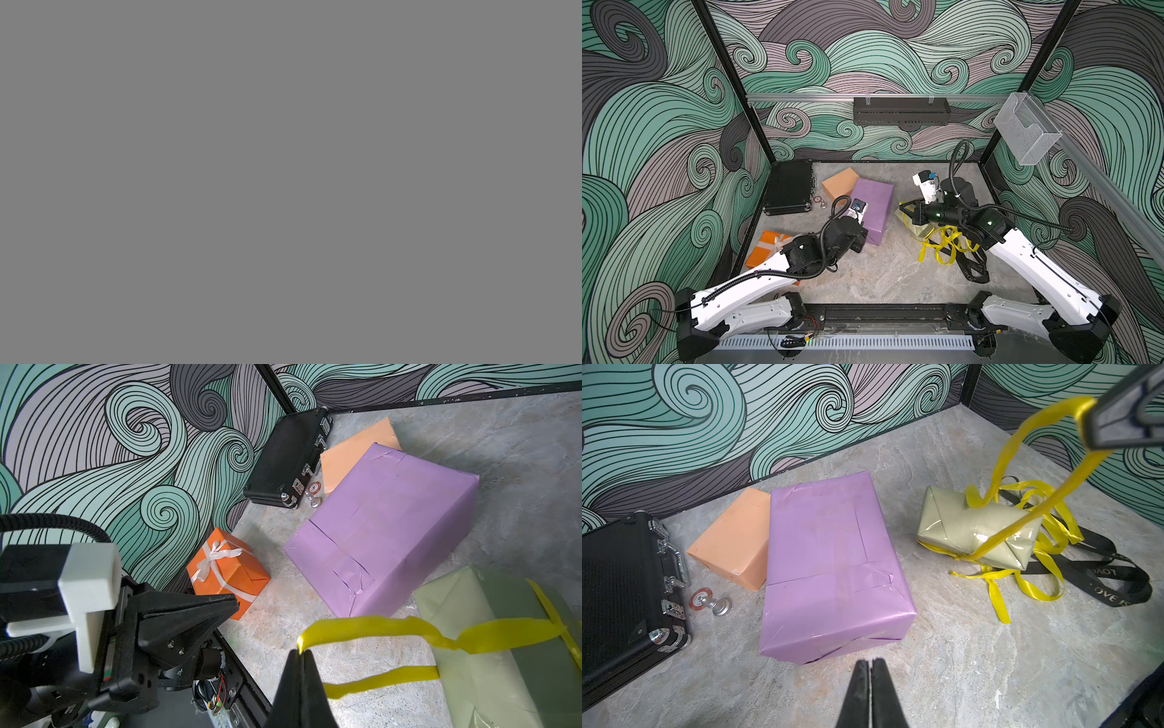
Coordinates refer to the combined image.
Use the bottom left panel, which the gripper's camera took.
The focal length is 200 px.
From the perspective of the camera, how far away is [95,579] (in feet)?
0.376

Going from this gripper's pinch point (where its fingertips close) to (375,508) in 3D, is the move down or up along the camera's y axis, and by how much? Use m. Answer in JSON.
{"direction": "up", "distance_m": 0.099}

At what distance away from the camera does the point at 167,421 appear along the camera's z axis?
0.556 meters

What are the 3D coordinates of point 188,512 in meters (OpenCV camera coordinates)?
(-0.349, -0.095, 0.658)

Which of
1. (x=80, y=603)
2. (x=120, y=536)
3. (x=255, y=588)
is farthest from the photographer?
(x=120, y=536)

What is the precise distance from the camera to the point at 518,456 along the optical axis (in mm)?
349

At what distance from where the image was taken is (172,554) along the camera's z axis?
0.660 metres

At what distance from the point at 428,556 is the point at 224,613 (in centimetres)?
28.4

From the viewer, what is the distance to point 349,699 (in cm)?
33.5

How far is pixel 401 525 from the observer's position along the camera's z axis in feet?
0.893

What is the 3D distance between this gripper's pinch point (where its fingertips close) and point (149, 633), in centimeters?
13.8

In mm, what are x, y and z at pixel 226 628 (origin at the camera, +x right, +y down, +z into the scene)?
(-180, 205, 533)

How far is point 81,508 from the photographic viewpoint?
492 millimetres

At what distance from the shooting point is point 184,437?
0.594 m

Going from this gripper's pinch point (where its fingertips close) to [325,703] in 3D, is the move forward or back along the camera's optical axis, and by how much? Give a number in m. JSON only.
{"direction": "back", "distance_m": 0.031}

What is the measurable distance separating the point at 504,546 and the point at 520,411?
0.853 feet

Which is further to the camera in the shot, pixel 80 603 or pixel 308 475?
pixel 308 475

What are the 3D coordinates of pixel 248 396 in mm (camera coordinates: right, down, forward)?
(-161, -459, 682)

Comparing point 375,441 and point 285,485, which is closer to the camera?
point 375,441

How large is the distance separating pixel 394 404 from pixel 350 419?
0.387 feet

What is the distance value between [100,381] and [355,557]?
65.6 cm

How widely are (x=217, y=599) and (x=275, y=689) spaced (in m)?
0.300

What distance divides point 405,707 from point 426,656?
0.074 metres

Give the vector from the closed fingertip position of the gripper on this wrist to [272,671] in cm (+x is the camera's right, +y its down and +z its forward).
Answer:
(-5.0, 19.6, 32.8)

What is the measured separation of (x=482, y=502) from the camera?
0.349m

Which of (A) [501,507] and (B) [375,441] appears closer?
(A) [501,507]

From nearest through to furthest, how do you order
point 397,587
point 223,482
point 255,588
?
point 397,587 → point 255,588 → point 223,482
